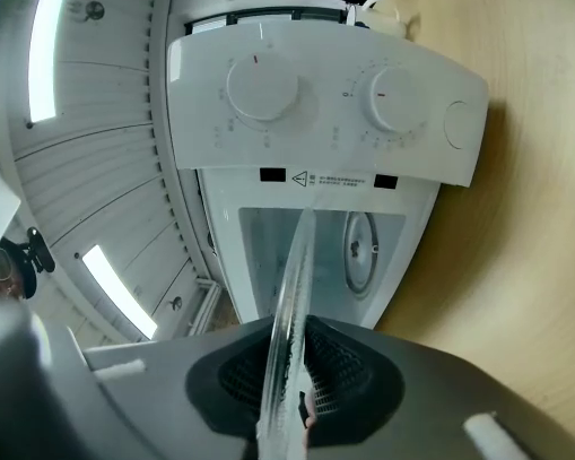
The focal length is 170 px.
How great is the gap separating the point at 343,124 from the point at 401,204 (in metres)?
0.101

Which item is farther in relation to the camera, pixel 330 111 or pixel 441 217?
pixel 441 217

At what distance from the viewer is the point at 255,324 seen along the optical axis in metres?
0.089

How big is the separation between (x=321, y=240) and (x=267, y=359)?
41.4 cm

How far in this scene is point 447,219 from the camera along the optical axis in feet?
0.462

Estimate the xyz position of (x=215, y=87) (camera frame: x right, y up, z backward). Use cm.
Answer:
(-4.6, 8.9, -8.6)

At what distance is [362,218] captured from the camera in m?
0.301

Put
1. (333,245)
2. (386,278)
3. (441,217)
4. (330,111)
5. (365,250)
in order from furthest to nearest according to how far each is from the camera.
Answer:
(333,245), (365,250), (386,278), (441,217), (330,111)

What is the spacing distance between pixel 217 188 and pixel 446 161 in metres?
0.197

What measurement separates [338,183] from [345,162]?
0.037 m

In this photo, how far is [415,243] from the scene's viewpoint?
0.167m

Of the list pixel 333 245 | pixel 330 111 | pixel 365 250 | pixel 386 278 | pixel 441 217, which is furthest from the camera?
pixel 333 245

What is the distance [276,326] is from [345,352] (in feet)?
0.134

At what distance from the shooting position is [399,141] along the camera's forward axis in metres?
0.096

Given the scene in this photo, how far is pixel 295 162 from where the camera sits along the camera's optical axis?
0.362ft

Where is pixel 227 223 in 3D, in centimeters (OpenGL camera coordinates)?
(-6.1, 0.7, -17.0)

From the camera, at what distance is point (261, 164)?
11.3 centimetres

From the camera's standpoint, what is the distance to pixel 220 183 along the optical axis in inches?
5.90

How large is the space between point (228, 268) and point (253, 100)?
0.574 feet

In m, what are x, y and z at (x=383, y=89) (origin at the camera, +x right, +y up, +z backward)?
(0.056, 0.085, -0.077)

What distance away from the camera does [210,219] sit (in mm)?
169

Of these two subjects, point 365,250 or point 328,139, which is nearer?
point 328,139

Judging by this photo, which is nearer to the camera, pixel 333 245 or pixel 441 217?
pixel 441 217
